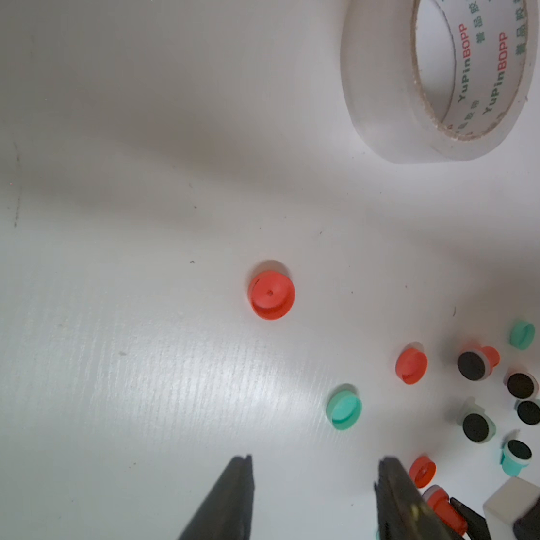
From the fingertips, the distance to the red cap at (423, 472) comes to 9.9 inches.
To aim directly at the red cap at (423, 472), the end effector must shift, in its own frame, down.
